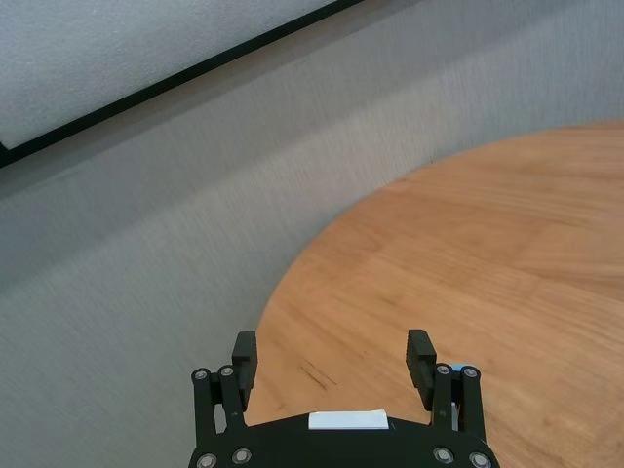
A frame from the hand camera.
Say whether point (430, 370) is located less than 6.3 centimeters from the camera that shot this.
No.
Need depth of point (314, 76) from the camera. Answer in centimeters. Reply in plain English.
The distance between the lens and point (314, 76) is 47.2 centimeters.
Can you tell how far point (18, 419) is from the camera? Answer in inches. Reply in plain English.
Seen from the camera, point (18, 419) lies at a depth of 19.7 inches.
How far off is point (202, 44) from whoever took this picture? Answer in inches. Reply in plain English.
From the viewpoint of this photo, point (202, 44) is 15.8 inches away.
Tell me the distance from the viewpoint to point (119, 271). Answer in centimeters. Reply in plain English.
From the lens, point (119, 271) is about 47.7 centimeters away.
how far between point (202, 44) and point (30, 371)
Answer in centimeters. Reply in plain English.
Taking depth into account, point (202, 44) and point (30, 371) are 45.4 centimeters apart.
